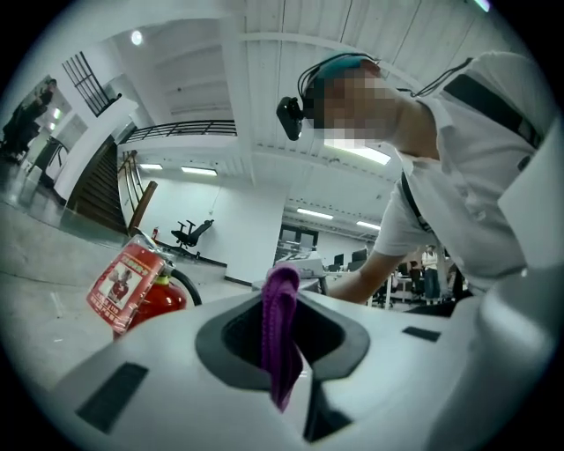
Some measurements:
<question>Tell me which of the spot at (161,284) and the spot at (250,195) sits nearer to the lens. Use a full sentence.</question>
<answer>When the spot at (161,284) and the spot at (250,195) are compared by distance to the camera, the closer is the spot at (161,284).</answer>
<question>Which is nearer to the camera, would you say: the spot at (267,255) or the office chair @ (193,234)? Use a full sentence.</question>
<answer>Comparing the spot at (267,255) with the office chair @ (193,234), the nearer to the camera is the office chair @ (193,234).</answer>
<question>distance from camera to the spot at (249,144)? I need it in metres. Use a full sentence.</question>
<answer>The spot at (249,144) sits 2.31 m from the camera.</answer>
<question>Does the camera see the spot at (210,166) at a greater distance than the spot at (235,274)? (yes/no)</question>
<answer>Yes</answer>
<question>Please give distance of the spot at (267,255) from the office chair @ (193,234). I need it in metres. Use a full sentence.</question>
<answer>Taking depth into account, the spot at (267,255) and the office chair @ (193,234) are 1.78 m apart.</answer>
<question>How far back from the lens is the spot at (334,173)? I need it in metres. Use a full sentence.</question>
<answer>The photo places the spot at (334,173) at a depth of 2.96 m.</answer>
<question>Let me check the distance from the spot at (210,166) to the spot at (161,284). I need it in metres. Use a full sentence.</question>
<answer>The straight-line distance between the spot at (210,166) and the spot at (161,284) is 4.09 m.</answer>
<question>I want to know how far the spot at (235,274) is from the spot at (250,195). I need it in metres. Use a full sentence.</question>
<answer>The real-world distance between the spot at (235,274) and the spot at (250,195) is approximately 2.13 m.</answer>
